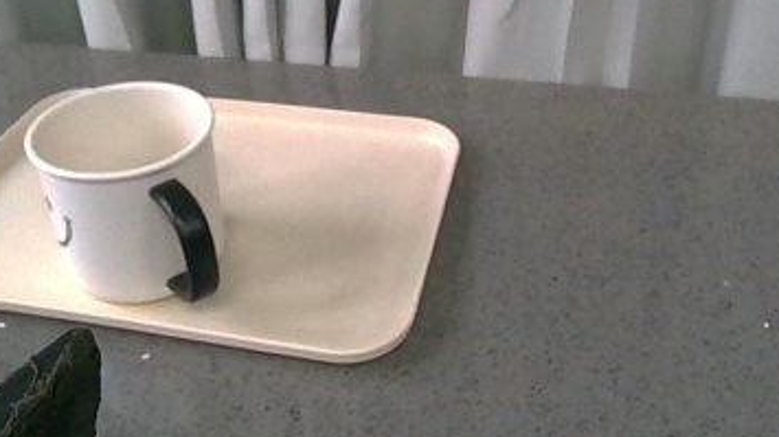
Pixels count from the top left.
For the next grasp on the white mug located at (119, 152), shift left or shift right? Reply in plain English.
From the hand's current position, the white mug located at (119, 152) is to the left.
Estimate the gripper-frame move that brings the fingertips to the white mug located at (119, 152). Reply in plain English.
In the end effector's own frame, reaching the white mug located at (119, 152) takes a move of 0.163 meters to the left, 0.174 meters down and 0.355 meters forward.
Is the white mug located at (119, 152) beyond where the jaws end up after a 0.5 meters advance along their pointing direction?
Nope
